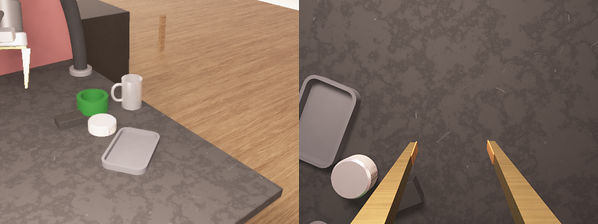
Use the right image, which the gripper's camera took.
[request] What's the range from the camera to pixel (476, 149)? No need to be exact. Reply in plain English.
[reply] Relative to the camera, pixel (476, 149) sits at a depth of 33 cm.
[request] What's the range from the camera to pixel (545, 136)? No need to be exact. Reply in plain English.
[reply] Relative to the camera, pixel (545, 136) sits at a depth of 32 cm.
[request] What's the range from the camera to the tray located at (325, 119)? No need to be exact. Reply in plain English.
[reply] Relative to the camera, the tray located at (325, 119) sits at a depth of 34 cm.
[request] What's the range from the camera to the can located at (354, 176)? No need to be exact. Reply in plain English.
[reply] Relative to the camera, the can located at (354, 176) sits at a depth of 31 cm.
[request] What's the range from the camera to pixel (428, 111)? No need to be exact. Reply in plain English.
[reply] Relative to the camera, pixel (428, 111) sits at a depth of 33 cm.
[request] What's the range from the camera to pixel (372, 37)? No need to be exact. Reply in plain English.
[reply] Relative to the camera, pixel (372, 37) sits at a depth of 33 cm.
